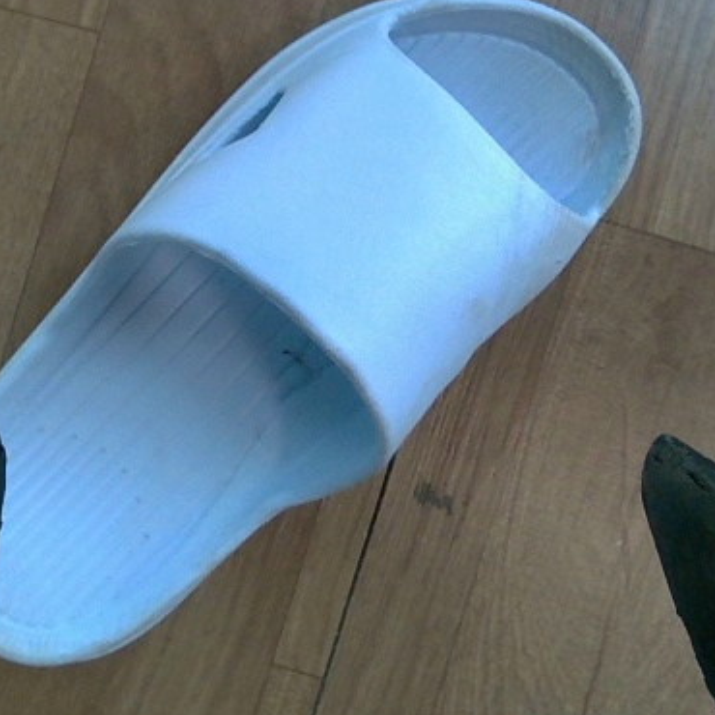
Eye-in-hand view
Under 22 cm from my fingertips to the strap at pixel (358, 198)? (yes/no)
Yes.

